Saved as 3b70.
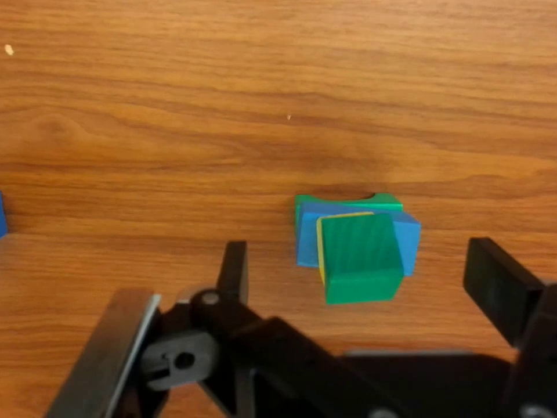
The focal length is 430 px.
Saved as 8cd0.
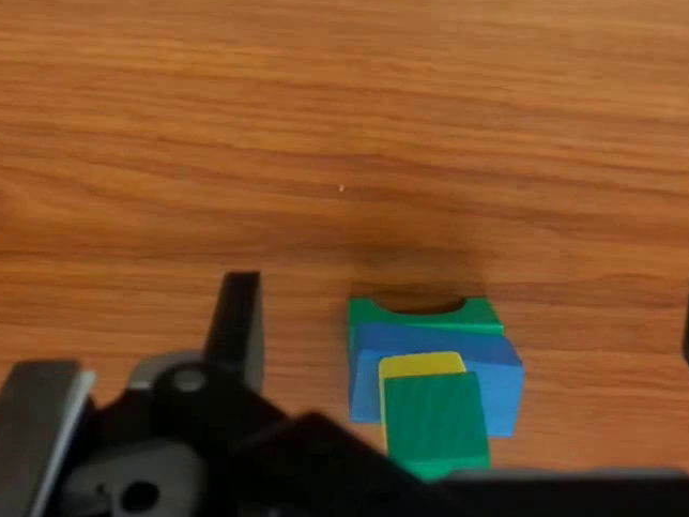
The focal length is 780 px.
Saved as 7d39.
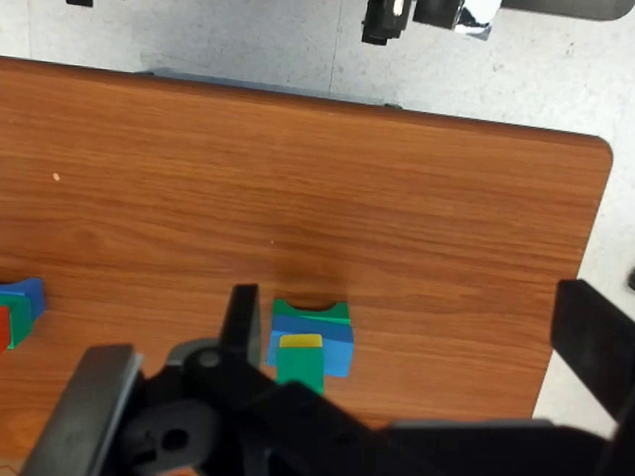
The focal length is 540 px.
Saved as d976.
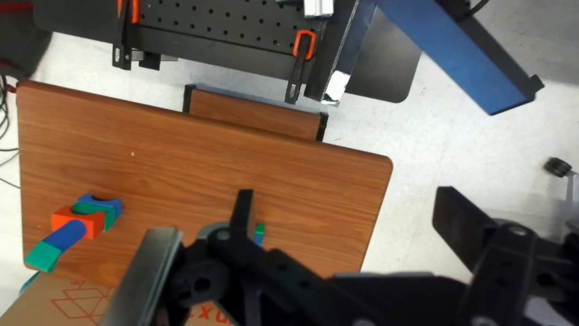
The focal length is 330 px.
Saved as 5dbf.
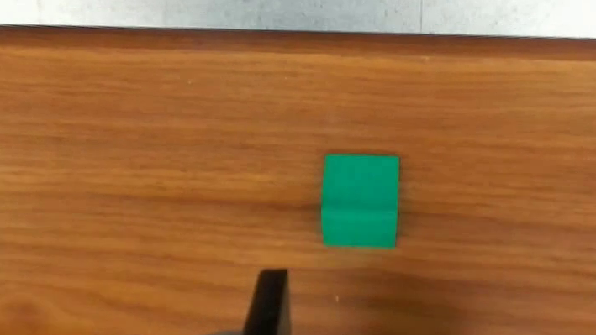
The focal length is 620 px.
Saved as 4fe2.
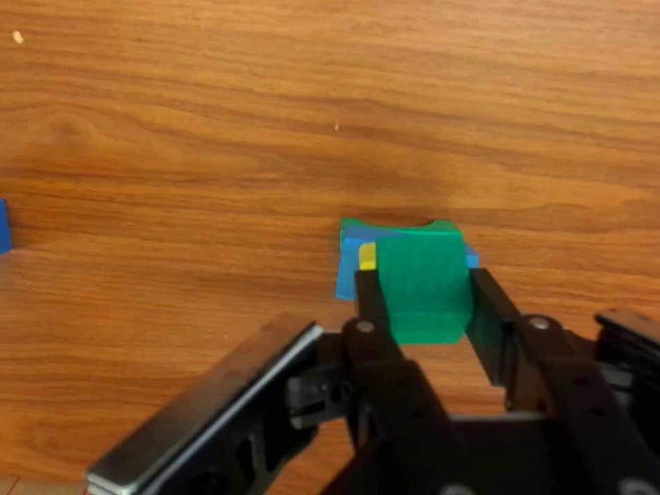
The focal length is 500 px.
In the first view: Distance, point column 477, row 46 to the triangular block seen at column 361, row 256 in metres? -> 0.156 m
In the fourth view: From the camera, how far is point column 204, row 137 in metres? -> 0.515 m
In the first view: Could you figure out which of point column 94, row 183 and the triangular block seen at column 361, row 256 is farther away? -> point column 94, row 183
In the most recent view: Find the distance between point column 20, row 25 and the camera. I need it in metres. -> 0.256 m
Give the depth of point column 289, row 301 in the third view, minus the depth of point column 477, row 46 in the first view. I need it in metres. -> 0.190 m
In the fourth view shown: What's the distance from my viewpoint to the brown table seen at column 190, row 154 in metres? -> 0.523 m
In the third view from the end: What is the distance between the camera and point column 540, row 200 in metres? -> 1.279 m
